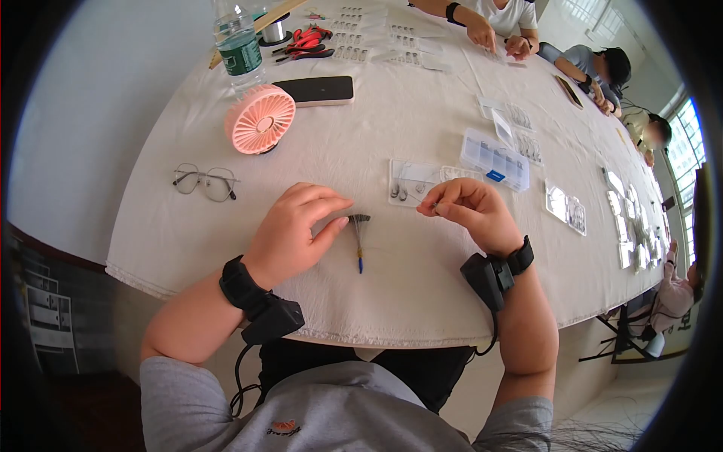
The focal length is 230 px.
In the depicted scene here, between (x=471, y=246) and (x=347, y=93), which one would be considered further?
(x=347, y=93)

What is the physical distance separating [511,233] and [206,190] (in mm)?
392

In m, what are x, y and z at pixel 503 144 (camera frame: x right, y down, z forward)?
(0.257, -0.137, 0.337)

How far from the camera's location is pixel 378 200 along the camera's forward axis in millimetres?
293

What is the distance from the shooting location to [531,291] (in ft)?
0.653

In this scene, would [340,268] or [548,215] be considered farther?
[548,215]

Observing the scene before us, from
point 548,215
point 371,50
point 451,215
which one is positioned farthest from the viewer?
point 371,50

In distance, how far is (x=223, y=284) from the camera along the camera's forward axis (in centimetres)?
19.3

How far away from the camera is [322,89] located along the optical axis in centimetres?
33.6

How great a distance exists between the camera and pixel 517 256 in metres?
0.209

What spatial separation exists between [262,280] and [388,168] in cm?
21.3

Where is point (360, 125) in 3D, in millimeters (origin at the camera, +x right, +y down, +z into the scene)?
(2, -145, 330)

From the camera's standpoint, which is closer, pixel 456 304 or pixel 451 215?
pixel 451 215

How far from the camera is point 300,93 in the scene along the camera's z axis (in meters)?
0.329

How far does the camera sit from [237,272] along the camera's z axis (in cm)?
19.7

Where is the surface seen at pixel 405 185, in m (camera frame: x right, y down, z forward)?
(0.062, -0.047, 0.301)

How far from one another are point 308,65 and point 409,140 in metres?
0.256

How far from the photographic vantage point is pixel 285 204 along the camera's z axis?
0.216m

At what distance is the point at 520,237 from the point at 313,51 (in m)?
0.480

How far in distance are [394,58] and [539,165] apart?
36.7 cm

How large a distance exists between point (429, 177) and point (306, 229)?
187 millimetres

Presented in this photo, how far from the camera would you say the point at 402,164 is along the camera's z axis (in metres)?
0.310

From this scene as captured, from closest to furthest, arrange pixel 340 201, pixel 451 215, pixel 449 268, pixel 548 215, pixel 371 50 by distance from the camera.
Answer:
pixel 451 215 → pixel 340 201 → pixel 449 268 → pixel 548 215 → pixel 371 50
